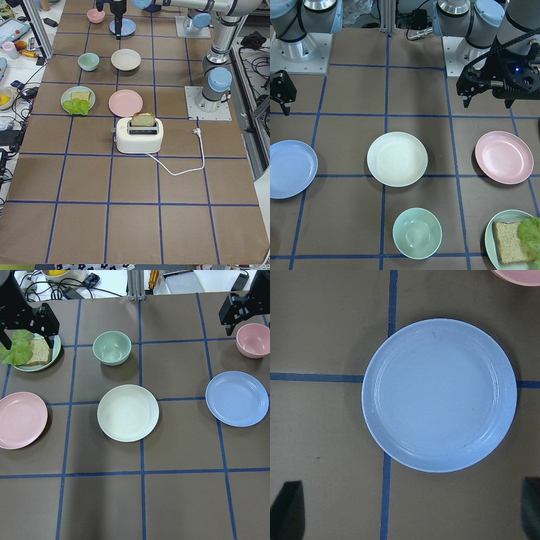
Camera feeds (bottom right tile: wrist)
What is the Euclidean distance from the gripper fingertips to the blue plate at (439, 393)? The blue plate at (439, 393) is 32.5 centimetres away.
